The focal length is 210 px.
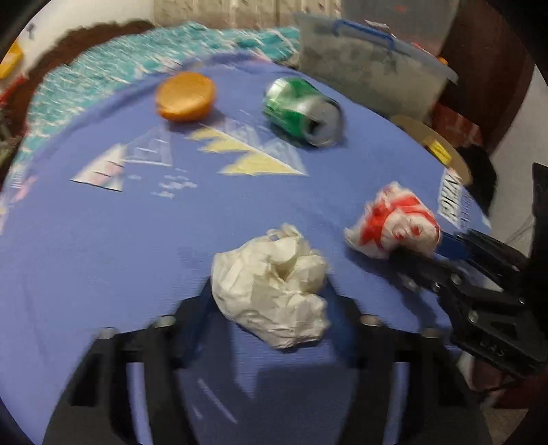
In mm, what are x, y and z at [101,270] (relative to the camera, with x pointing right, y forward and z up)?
(-129, 122, -31)

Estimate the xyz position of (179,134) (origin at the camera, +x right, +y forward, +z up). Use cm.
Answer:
(-10.8, 21.9, 11.5)

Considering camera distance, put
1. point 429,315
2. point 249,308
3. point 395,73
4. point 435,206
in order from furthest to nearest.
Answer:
point 395,73
point 435,206
point 429,315
point 249,308

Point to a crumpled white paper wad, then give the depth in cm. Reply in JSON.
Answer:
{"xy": [274, 284], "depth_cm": 9.8}

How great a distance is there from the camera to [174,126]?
0.758 ft

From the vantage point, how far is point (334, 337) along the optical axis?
114 millimetres

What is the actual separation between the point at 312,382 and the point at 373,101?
1.936 ft

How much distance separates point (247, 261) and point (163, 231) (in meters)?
0.083

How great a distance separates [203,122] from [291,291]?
23.5 cm

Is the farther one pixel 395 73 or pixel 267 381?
pixel 395 73

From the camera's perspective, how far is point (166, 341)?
0.067m

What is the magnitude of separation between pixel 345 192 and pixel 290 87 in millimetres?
148

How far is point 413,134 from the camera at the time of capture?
1.231 feet

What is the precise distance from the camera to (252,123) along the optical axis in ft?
0.774

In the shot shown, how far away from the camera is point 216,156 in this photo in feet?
0.643

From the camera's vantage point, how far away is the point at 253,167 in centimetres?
18.9

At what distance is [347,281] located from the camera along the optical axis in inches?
5.30

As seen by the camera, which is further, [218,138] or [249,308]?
[218,138]
